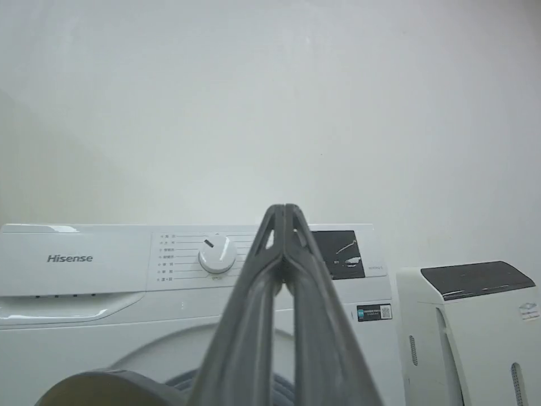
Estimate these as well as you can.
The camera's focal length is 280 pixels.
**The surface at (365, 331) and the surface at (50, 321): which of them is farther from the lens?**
The surface at (365, 331).

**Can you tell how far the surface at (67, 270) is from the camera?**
Approximately 39.5 cm.

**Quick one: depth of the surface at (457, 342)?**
Approximately 64.0 cm.

